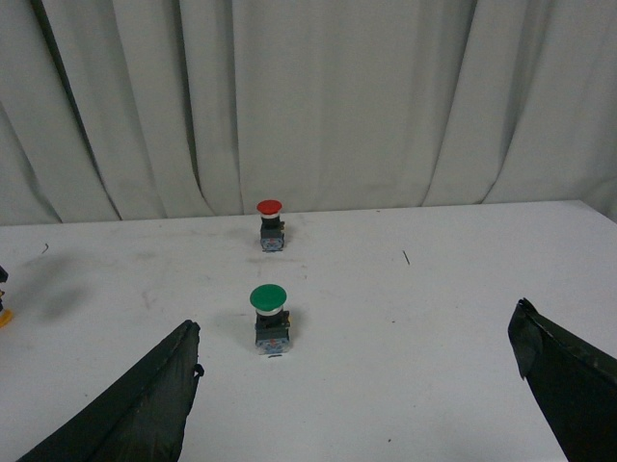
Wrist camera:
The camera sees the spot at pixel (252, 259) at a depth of twenty-three inches.
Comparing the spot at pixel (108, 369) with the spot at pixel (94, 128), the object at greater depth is the spot at pixel (94, 128).
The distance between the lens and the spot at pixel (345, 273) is twenty-two inches.
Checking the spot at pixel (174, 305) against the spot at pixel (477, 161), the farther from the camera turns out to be the spot at pixel (477, 161).
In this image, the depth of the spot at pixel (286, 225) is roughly twenty-seven inches.
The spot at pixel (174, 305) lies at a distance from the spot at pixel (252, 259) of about five inches.
